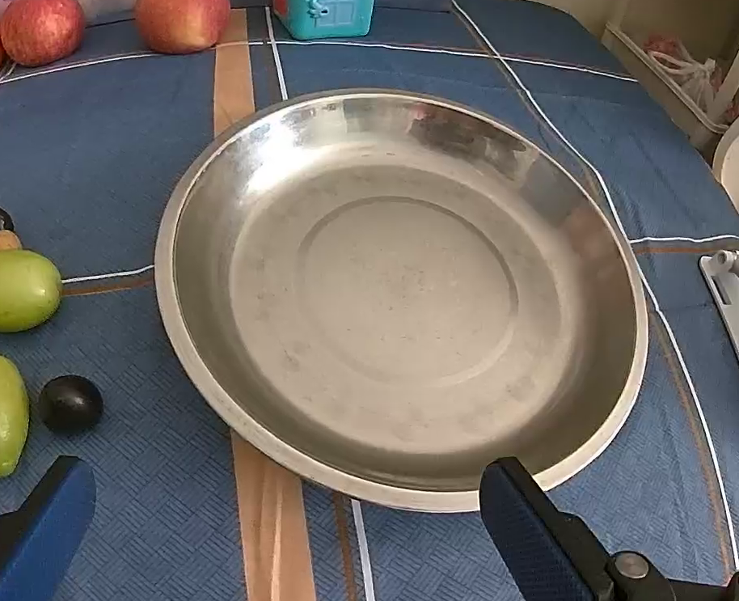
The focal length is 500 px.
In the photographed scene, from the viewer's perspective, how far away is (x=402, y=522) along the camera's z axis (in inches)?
6.95

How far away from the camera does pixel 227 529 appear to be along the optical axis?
16.4cm

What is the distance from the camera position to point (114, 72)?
1.009 feet

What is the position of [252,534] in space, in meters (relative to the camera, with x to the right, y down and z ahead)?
(-0.041, 0.086, 0.165)

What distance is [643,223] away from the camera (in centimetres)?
29.1

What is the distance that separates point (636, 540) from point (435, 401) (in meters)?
0.119

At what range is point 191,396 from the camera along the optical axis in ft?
0.625

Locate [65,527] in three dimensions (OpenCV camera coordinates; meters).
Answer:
(-0.058, 0.045, 0.076)

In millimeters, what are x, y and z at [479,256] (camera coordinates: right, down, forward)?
(58, -23, 258)

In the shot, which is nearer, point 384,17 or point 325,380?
point 325,380

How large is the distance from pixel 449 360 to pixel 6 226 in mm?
238

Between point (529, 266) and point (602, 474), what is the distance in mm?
114

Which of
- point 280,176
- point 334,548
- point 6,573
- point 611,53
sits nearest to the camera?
point 6,573

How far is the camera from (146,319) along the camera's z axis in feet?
0.676

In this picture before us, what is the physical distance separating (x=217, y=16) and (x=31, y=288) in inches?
10.05

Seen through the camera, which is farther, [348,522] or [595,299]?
[595,299]

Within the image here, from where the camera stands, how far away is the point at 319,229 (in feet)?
0.821

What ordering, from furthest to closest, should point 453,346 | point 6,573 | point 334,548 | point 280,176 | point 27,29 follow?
point 27,29 > point 280,176 > point 453,346 > point 334,548 > point 6,573

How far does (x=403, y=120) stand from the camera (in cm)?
27.9

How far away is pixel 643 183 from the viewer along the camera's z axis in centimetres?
32.3

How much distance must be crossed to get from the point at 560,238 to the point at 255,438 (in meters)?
0.196

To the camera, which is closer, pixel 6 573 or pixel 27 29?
pixel 6 573

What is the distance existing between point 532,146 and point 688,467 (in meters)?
0.195
